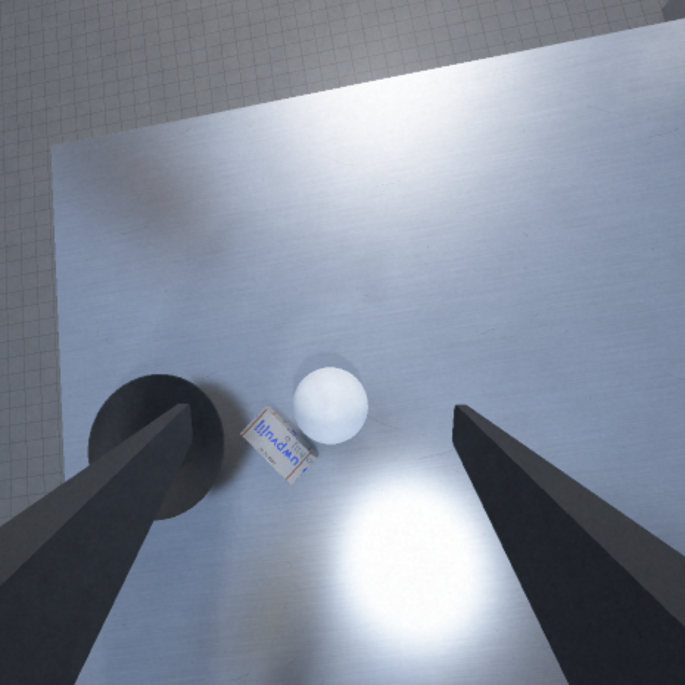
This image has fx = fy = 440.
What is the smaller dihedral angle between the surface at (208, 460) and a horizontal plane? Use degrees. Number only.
47
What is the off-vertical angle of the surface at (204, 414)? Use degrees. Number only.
43
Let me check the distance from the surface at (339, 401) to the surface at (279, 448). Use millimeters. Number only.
82
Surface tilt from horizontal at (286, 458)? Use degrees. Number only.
0
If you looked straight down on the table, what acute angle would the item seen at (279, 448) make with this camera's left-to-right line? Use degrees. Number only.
43
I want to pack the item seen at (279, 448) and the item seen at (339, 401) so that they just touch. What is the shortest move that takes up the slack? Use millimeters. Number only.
11
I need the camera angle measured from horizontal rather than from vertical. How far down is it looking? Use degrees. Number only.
82
